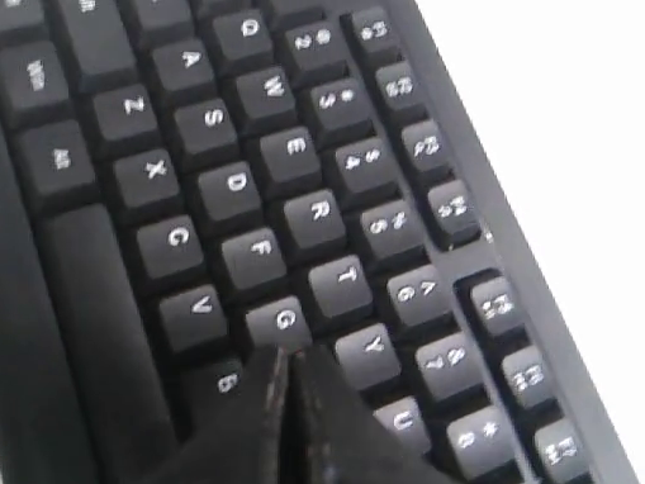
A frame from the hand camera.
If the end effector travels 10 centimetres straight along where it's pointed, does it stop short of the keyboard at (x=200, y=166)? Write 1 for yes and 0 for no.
0
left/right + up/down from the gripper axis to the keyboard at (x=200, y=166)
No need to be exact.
left 2 centimetres / up 4 centimetres
